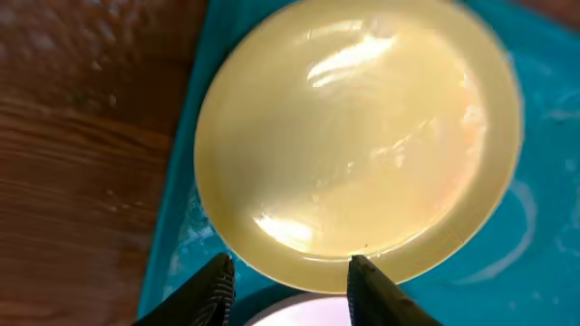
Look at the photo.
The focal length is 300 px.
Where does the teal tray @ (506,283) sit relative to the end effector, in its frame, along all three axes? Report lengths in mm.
179 millimeters right, then 124 millimeters down, then 103 millimeters forward.

